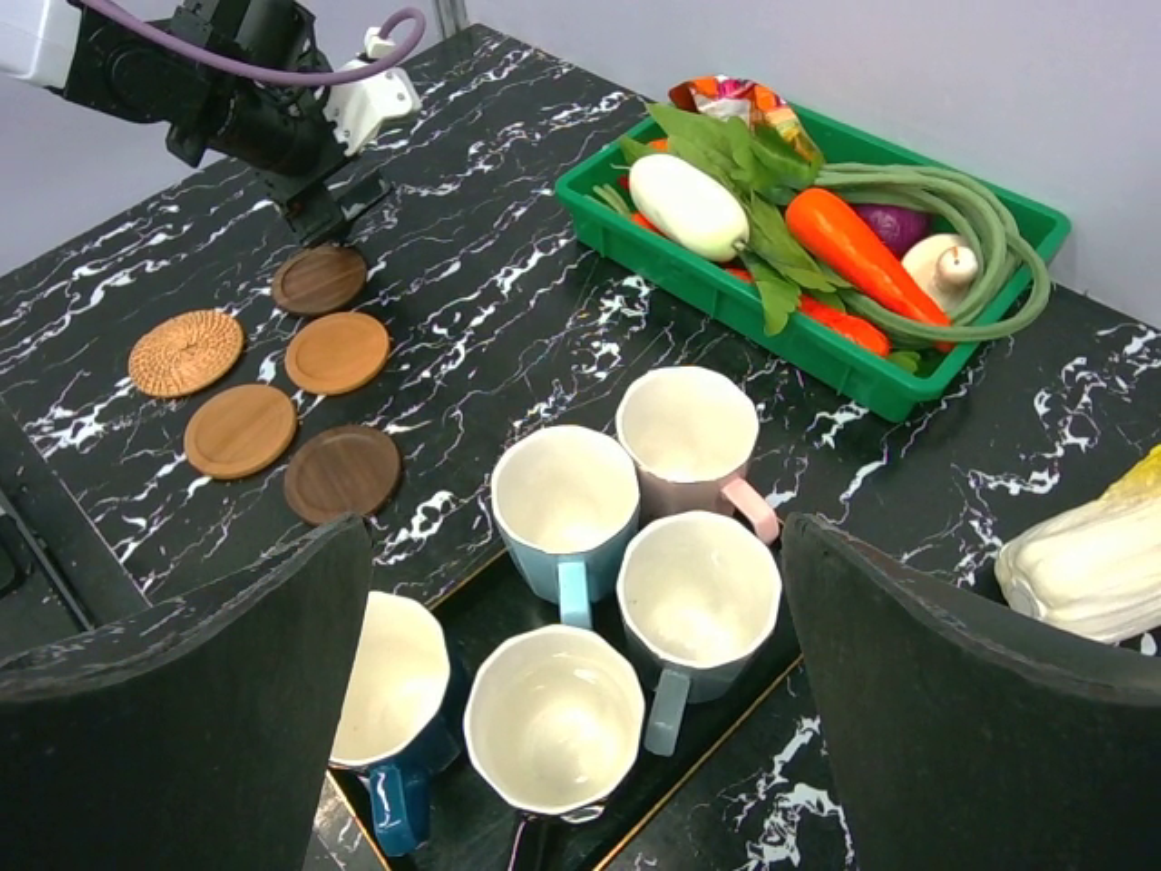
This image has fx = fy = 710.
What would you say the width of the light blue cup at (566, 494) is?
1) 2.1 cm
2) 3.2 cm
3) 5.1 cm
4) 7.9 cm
4) 7.9 cm

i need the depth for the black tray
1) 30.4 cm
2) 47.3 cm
2) 47.3 cm

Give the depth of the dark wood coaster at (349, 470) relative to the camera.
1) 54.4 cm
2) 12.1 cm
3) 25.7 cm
1) 54.4 cm

